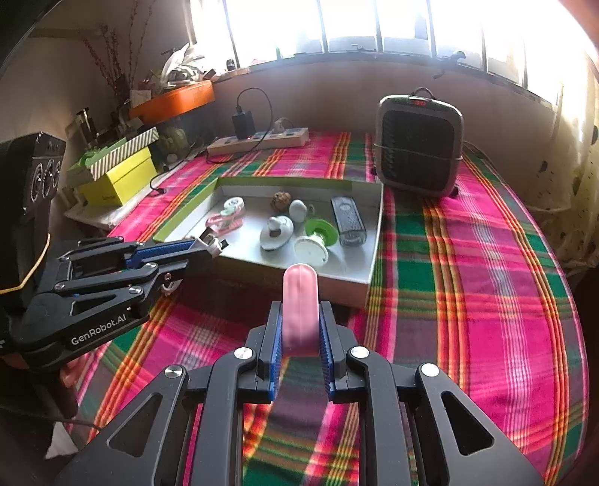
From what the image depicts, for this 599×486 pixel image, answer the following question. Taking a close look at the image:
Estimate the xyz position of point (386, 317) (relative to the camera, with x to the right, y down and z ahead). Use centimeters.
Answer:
(7.2, 5.4, 17.1)

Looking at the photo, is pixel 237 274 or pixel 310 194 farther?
pixel 310 194

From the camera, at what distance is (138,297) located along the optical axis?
9.2 cm

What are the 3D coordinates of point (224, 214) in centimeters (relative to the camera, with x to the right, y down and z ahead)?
(-8.9, -4.4, 26.7)

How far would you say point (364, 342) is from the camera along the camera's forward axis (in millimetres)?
161

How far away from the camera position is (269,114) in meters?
0.583

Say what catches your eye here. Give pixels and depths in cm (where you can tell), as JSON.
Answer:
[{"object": "grey fan heater", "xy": [419, 145], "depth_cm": 23.4}, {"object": "shallow green-rimmed box", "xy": [376, 232]}]

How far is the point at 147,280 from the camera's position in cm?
11.0

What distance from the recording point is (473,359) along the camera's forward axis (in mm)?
126

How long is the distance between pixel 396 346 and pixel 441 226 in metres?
0.162

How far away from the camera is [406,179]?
0.891ft

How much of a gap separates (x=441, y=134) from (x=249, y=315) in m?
0.288

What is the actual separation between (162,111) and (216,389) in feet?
2.258

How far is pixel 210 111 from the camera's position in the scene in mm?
609

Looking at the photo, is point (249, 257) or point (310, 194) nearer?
point (249, 257)

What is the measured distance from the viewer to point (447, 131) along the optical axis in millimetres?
202

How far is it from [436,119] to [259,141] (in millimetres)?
390

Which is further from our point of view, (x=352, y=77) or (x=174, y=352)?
(x=352, y=77)
